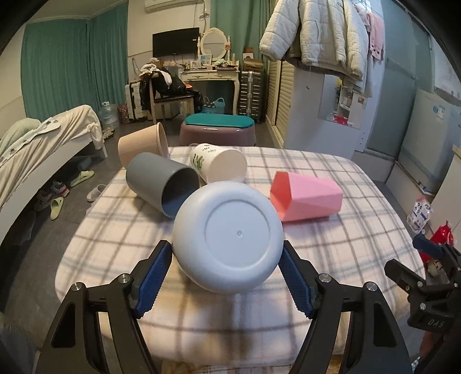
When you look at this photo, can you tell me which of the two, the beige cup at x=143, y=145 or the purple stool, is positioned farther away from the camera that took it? The purple stool is farther.
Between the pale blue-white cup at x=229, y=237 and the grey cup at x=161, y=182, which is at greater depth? Probably the grey cup.
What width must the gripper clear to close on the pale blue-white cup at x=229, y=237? 6.5 cm
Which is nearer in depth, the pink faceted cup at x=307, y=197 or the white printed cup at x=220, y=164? The pink faceted cup sits closer.
